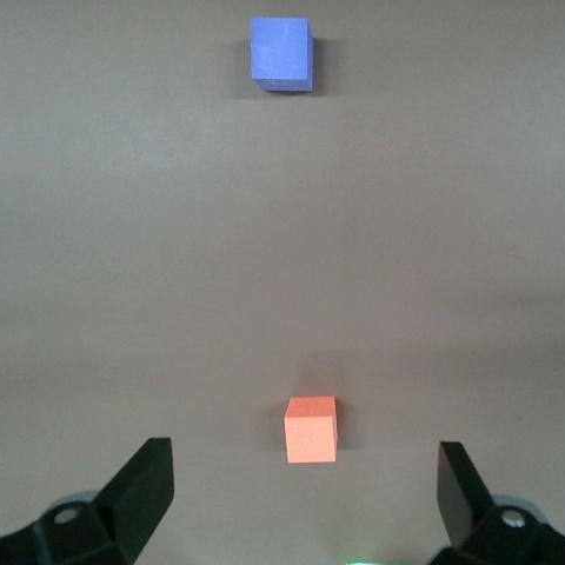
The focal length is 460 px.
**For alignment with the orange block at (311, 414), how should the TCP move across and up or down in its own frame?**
0.021 meters to the left, 0.152 meters down

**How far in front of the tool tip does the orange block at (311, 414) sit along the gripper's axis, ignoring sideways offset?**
0.396 meters

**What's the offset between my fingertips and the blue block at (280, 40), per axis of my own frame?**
0.048 meters to the left, 0.278 meters up, 0.346 meters forward

